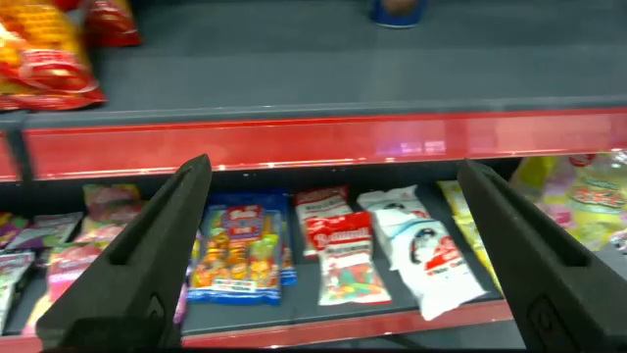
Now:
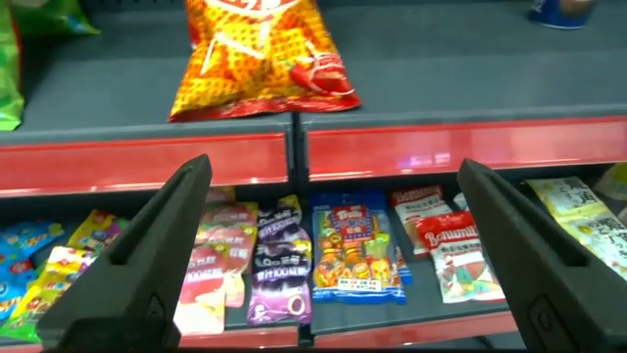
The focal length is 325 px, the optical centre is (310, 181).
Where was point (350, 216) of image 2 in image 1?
[242, 216]
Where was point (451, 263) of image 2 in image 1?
[334, 265]
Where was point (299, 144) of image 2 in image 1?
[27, 143]
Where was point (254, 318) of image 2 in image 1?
hidden
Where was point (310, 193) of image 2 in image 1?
[211, 193]
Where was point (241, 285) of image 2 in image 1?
hidden
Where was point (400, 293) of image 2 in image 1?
[275, 295]
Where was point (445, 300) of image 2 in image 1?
[322, 302]
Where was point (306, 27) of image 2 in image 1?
[13, 22]
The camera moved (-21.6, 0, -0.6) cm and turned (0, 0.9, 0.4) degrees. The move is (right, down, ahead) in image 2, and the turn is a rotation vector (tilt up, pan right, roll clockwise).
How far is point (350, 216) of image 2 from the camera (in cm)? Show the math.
Same point in image 1: (242, 216)
Lens distortion: small
With the camera's turn undone = (242, 216) rotated by (0, -0.9, -0.4) degrees = (237, 217)
Shift in x = 237 - 350 = -113 px
Pixels from centre = 237 - 310 = -73 px
Depth = (focal length · move right - pixels from centre · move ahead) / shift = (325 · (-21.6) - (-73) · (-0.6)) / (-113) = (-7020 - 43.8) / (-113) = -7063.8 / (-113) = 62.5 cm
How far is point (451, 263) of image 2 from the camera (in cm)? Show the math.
Same point in image 1: (334, 265)
Lens distortion: small
With the camera's turn undone = (334, 265) rotated by (0, -0.9, -0.4) degrees = (329, 265)
Shift in x = 329 - 451 = -122 px
Pixels from centre = 329 - 310 = 19 px
Depth = (focal length · move right - pixels from centre · move ahead) / shift = (325 · (-21.6) - 19 · (-0.6)) / (-122) = (-7020 - (-11.4)) / (-122) = -7008.6 / (-122) = 57.4 cm
